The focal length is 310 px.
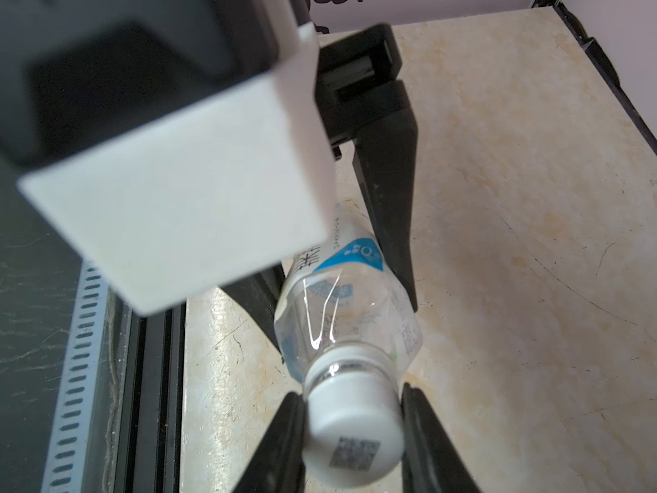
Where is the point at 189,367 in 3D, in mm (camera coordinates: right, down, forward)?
(-156, 126, 367)

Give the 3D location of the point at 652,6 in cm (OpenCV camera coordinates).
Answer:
(52.1, -35.9, 44.0)

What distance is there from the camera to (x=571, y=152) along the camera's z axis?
436 mm

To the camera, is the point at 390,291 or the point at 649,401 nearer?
the point at 390,291

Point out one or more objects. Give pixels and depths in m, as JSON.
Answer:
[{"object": "dark square code", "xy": [352, 452], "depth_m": 0.087}]

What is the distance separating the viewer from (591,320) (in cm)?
35.0

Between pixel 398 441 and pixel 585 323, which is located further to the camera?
pixel 585 323

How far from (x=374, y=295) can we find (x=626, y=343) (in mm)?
411

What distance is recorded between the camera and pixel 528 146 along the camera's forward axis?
44.6 centimetres

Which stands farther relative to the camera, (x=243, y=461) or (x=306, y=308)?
(x=243, y=461)

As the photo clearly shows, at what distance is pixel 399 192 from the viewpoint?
0.11 m

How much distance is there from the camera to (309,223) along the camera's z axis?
0.04 m

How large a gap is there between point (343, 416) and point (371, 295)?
0.04m

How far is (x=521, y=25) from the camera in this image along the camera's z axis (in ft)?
1.79

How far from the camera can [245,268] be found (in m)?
0.04

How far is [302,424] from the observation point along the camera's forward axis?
0.292 feet

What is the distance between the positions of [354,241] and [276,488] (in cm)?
7.8
